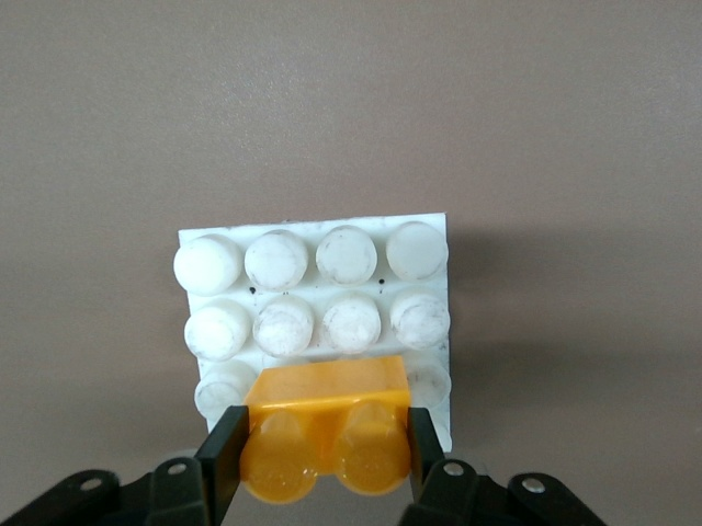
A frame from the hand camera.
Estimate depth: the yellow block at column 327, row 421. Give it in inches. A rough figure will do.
approx. 6 inches
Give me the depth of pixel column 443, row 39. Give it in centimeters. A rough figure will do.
approx. 19 centimeters
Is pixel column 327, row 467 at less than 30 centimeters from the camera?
yes
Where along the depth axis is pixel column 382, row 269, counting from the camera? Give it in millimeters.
approx. 205 millimeters
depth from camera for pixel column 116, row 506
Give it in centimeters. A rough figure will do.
approx. 10 centimeters
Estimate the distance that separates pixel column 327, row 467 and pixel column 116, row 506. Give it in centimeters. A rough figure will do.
approx. 7 centimeters
